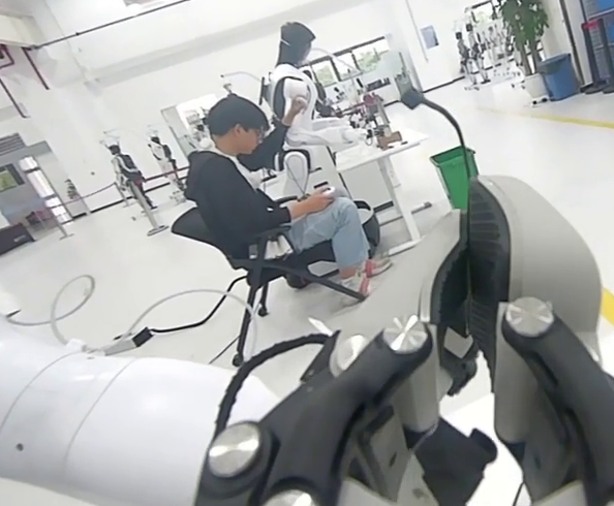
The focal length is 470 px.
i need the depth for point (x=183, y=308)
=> 12.1ft from the camera.
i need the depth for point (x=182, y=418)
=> 1.1ft from the camera.
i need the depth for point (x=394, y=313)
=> 0.3ft from the camera.
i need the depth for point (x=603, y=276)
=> 5.4ft from the camera.
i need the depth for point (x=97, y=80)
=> 24.0ft from the camera.
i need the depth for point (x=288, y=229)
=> 7.5ft from the camera.
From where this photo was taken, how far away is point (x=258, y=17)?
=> It's 22.3ft away.
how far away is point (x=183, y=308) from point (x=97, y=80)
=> It comes to 16.2ft.
